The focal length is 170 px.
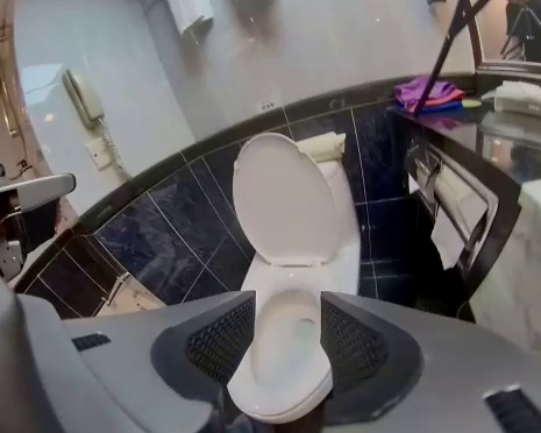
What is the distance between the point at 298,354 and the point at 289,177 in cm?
61.3

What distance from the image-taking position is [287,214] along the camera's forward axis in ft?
1.849

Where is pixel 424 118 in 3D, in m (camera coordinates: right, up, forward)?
(0.335, 0.215, 0.268)

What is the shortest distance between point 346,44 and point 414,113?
1.045 ft

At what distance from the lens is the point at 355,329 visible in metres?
0.073

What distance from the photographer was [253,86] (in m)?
0.546

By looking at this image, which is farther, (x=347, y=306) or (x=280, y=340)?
(x=280, y=340)

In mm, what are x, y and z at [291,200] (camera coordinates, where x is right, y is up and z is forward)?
(64, 48, 537)

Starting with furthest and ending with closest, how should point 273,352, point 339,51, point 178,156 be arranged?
point 178,156, point 273,352, point 339,51

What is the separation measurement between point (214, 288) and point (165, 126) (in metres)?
0.753

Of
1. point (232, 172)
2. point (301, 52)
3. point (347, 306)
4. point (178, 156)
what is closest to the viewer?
point (347, 306)

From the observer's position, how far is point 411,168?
0.339 metres

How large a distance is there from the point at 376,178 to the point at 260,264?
0.582 metres

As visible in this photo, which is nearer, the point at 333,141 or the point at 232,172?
the point at 333,141

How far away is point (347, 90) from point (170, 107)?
2.368ft

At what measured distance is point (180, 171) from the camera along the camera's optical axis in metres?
0.708

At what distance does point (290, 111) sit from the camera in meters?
0.562

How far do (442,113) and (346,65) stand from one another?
1.071ft

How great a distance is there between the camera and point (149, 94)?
0.553 meters

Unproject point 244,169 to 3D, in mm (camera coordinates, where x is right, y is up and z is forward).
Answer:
(-84, 150, 550)

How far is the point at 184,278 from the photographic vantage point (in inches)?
26.71

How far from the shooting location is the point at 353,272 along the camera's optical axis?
516 millimetres

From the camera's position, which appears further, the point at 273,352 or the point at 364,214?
the point at 364,214
